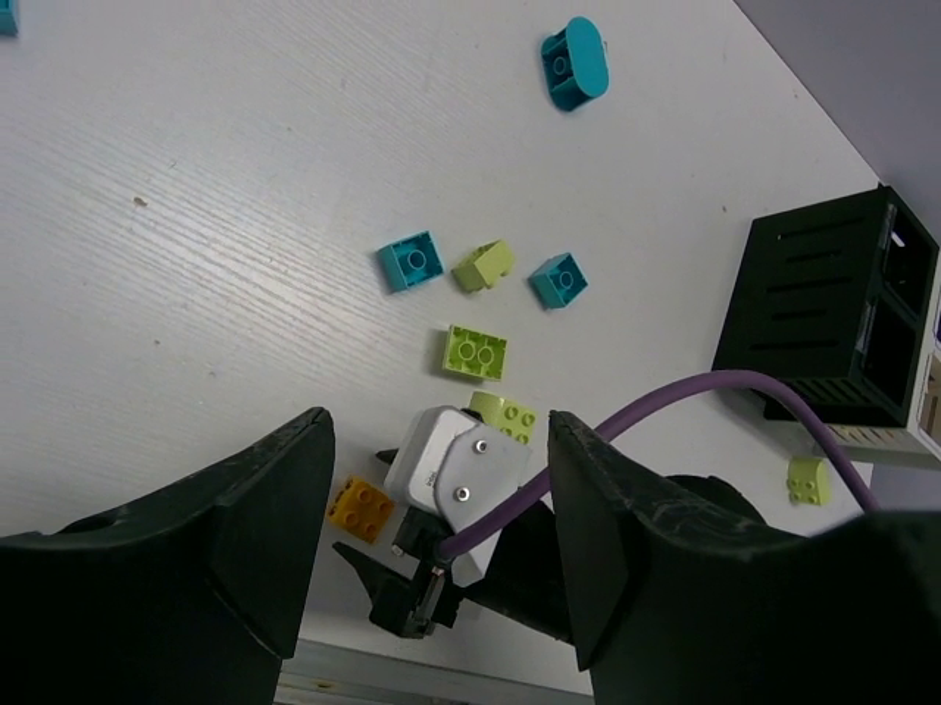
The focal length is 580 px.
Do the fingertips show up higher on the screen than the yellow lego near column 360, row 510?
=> Yes.
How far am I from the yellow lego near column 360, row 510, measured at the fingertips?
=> I estimate 239 mm.
